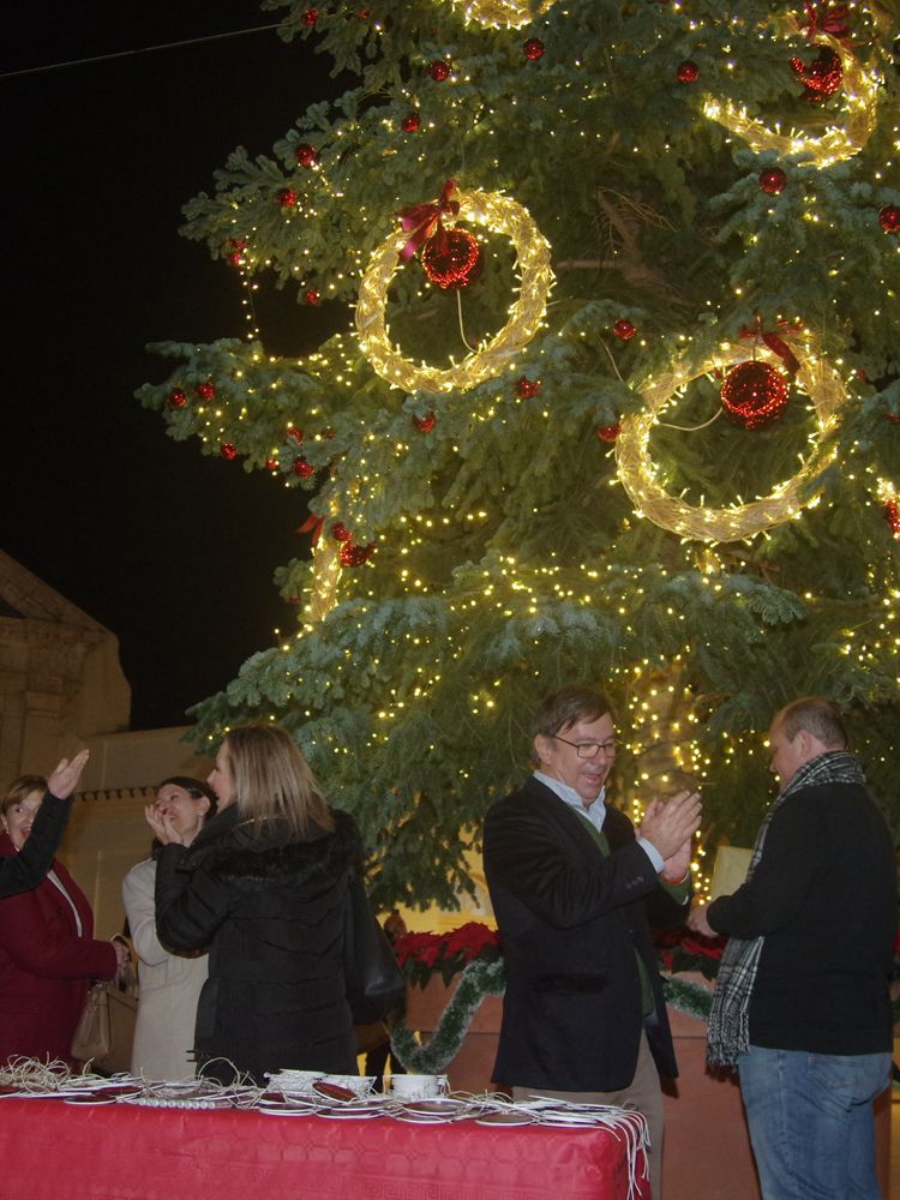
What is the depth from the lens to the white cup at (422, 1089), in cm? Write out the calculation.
Opposite edges: (388, 1087), (449, 1087)
True span across the line of sight ≈ 12.9 cm
Span in the image = 449 - 388 = 61 px
Focal length ≈ 1550 px
Distance = focal length * true span / span in the image = 1550 * 12.9 / 61 = 327.8 cm
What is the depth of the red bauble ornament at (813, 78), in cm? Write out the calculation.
Opposite edges: (814, 48), (832, 95)
True span across the line of sight ≈ 25.8 cm
Span in the image = sqrt((832 - 814)^2 + (95 - 48)^2) = 50 px
Distance = focal length * true span / span in the image = 1550 * 25.8 / 50 = 799.8 cm
